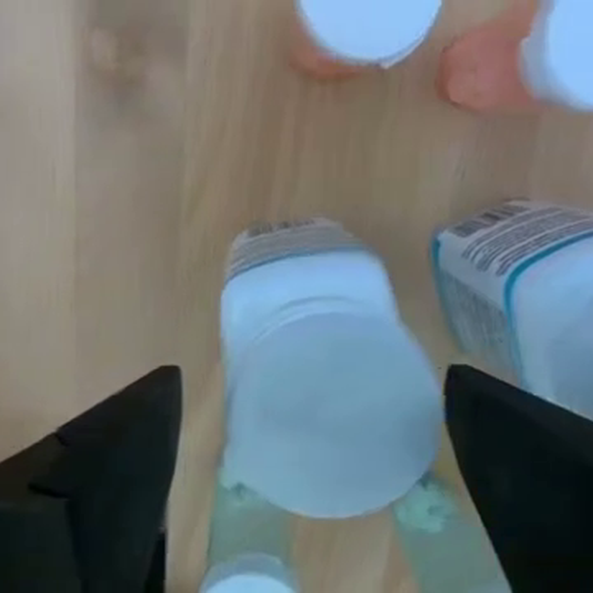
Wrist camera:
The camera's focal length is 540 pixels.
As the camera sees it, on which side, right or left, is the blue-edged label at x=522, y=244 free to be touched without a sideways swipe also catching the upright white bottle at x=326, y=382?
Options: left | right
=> right
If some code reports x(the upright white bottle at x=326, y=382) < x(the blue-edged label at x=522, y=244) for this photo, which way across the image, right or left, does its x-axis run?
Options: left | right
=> right
